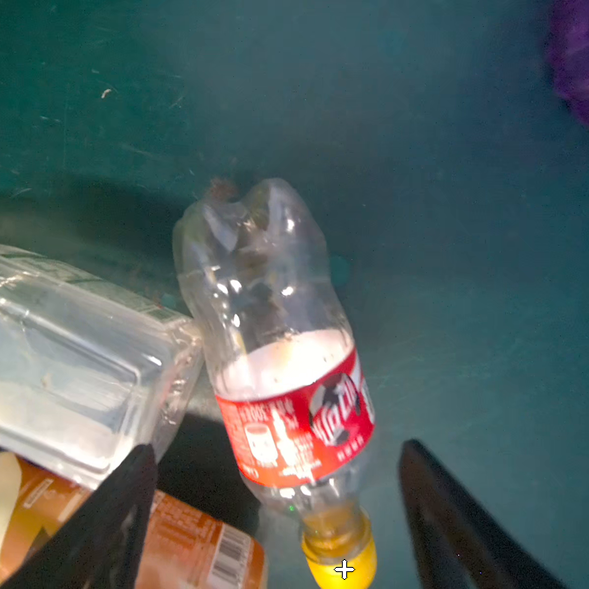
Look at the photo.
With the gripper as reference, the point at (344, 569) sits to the right.
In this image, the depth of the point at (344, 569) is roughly 4.7 inches.
